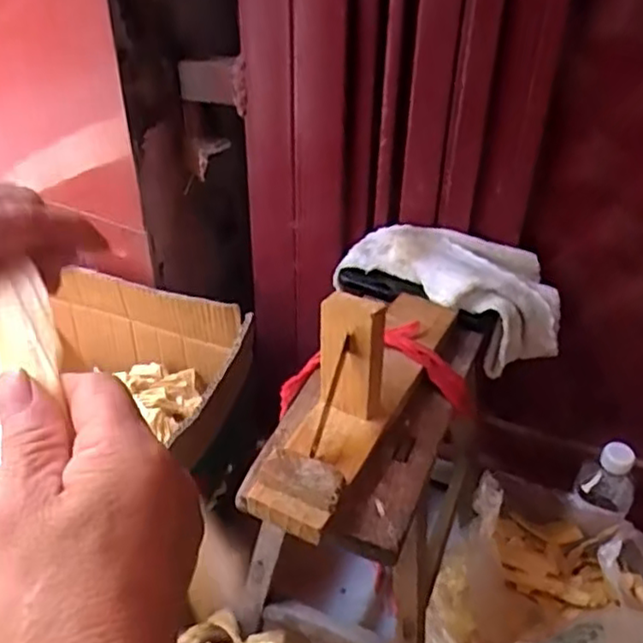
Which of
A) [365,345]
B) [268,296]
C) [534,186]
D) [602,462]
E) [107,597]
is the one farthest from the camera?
[268,296]

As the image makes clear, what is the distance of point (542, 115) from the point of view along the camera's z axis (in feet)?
2.087

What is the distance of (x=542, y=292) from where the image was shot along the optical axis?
69.8 cm

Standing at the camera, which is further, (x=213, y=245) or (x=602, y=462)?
(x=213, y=245)

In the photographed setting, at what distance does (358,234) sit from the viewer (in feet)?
2.526

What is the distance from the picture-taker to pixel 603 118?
0.630 meters

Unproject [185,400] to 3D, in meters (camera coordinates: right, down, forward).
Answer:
(-0.178, 0.103, 0.898)

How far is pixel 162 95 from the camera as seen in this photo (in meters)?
0.748

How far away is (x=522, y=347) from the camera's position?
713 millimetres

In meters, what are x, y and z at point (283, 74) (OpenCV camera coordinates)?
(-0.038, -0.244, 0.682)

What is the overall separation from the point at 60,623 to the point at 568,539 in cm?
71.6

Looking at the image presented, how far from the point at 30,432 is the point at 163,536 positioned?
62 mm

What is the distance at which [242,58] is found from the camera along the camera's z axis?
698mm

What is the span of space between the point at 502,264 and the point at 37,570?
588 millimetres

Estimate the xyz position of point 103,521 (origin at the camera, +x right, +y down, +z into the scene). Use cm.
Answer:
(-6.6, 6.0, 20.7)

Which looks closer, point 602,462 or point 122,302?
point 602,462

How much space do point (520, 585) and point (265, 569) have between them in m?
0.280

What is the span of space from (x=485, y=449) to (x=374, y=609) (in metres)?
0.240

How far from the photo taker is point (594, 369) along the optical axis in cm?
78.4

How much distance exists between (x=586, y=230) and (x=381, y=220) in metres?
0.214

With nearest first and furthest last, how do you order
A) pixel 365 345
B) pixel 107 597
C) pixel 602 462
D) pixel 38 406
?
pixel 107 597 < pixel 38 406 < pixel 365 345 < pixel 602 462

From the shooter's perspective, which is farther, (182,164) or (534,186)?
(182,164)

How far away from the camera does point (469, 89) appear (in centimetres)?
64.6
